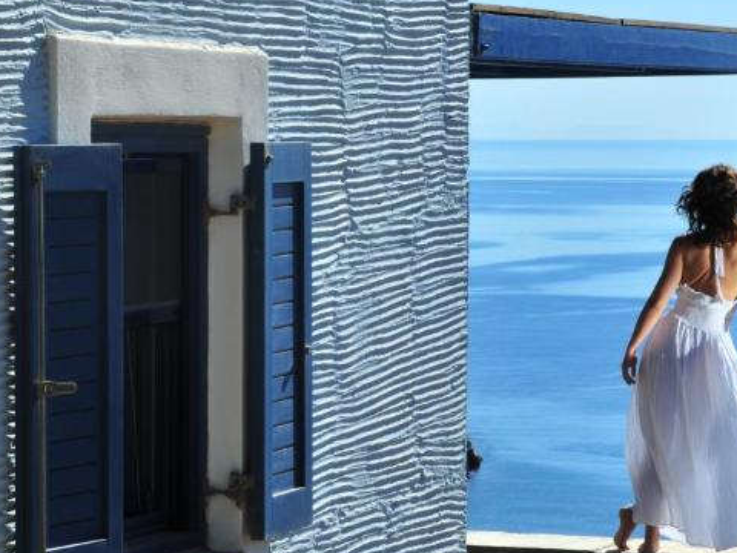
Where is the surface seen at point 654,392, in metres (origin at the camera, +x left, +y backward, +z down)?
(-1.19, -10.12, 0.48)

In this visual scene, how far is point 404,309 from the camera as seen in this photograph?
7.69m

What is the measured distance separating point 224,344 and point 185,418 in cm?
25

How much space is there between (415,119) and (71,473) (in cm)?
206

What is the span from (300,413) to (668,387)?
341 centimetres

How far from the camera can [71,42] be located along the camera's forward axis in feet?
19.7

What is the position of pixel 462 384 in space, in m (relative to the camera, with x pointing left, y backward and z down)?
(-0.31, -8.02, 0.36)

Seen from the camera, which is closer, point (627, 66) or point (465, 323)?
point (465, 323)

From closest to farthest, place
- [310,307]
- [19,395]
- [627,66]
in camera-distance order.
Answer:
[19,395]
[310,307]
[627,66]

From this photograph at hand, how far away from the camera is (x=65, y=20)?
604 centimetres

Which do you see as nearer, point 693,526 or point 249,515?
point 249,515

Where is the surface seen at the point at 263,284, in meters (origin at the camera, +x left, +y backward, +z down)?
(0.29, -6.72, 0.02)

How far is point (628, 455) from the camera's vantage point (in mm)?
10374

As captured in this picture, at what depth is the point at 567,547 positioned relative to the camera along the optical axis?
35.3 ft

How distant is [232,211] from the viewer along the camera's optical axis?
6.67 metres

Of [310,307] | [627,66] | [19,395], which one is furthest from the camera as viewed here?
[627,66]

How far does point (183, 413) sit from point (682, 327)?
371 cm

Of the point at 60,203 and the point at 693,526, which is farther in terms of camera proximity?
the point at 693,526

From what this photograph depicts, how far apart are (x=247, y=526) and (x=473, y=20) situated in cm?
230

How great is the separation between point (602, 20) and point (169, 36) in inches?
133

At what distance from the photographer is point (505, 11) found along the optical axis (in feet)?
28.1

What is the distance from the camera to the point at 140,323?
6675mm

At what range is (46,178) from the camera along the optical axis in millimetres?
5888
